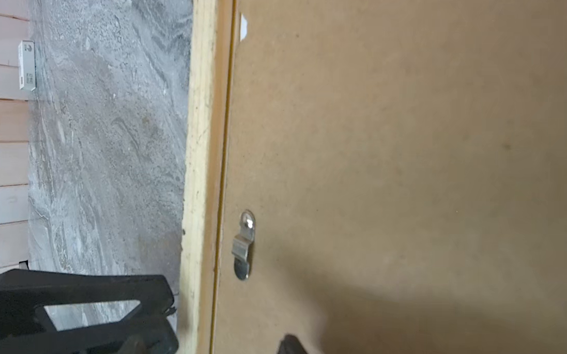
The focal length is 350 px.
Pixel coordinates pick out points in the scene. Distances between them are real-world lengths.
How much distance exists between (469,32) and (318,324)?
78mm

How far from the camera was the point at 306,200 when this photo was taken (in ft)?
0.346

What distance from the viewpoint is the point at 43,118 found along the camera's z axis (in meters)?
0.371

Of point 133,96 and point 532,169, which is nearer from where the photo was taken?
point 532,169

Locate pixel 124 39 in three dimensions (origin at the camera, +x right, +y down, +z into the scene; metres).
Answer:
(-0.104, -0.084, 0.206)

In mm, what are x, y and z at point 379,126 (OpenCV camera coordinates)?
(22, -11, 88)

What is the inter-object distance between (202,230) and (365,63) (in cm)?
8.0

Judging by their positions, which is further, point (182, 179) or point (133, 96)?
point (133, 96)

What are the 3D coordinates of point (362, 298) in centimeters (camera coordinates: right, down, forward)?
(1.9, 2.9, 9.7)

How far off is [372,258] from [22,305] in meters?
0.144

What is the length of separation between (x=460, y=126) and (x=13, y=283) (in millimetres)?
172

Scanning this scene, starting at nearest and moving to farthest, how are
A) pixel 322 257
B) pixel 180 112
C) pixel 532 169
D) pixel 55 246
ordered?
pixel 532 169 < pixel 322 257 < pixel 180 112 < pixel 55 246

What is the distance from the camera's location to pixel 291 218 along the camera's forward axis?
0.110 metres

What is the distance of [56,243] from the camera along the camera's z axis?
13.98 inches

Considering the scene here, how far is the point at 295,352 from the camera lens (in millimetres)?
87

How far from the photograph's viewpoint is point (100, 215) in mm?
256

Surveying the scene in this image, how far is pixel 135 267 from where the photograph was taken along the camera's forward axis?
216 millimetres

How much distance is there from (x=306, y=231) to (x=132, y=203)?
0.490 ft

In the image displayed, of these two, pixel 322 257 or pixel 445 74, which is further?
pixel 322 257

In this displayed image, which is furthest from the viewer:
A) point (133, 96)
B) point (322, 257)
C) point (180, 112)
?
point (133, 96)

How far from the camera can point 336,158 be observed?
0.097m

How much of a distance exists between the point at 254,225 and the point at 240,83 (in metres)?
0.046

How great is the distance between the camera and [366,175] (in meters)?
0.092
